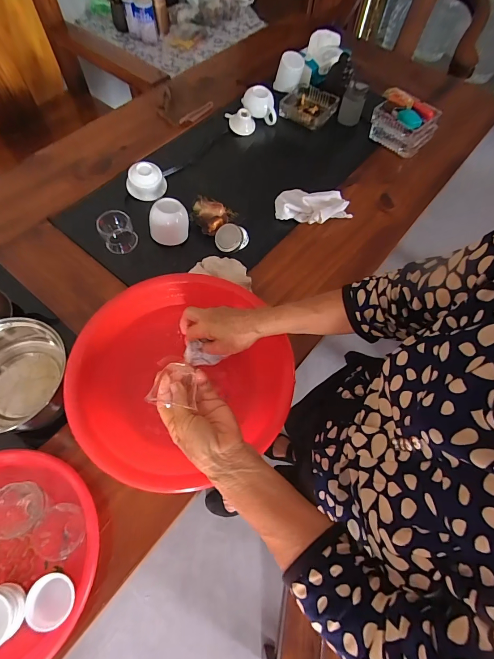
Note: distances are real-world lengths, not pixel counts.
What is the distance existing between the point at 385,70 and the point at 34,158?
1090mm

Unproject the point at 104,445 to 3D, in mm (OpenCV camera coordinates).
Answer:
(-181, 147, 418)

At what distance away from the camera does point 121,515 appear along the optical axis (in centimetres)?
46.3

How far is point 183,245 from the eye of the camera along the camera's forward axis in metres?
0.667

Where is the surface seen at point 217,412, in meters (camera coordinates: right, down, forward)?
(-0.034, 0.095, 0.375)

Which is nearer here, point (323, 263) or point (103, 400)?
point (103, 400)

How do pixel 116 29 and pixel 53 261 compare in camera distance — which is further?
pixel 116 29

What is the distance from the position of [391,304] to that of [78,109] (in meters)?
1.576

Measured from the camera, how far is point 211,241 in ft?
2.216

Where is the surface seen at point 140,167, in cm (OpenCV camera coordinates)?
(-22.2, -33.8, 68.5)

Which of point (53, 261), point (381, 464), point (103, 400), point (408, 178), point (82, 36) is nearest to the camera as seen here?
point (381, 464)

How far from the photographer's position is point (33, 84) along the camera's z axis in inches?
49.85

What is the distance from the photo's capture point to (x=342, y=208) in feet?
2.279

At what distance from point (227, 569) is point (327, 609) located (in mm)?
932

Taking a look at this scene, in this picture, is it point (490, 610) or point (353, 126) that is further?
point (353, 126)

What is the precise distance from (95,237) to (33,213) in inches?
5.86

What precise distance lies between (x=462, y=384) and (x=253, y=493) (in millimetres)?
208

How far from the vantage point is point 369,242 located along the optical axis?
0.677 m

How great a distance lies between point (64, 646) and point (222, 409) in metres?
0.329

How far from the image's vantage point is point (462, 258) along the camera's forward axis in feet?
1.026

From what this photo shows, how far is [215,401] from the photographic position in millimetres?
385

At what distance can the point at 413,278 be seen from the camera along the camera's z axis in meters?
0.371

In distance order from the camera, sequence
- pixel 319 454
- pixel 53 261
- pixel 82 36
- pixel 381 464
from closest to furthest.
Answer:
pixel 381 464 < pixel 319 454 < pixel 53 261 < pixel 82 36
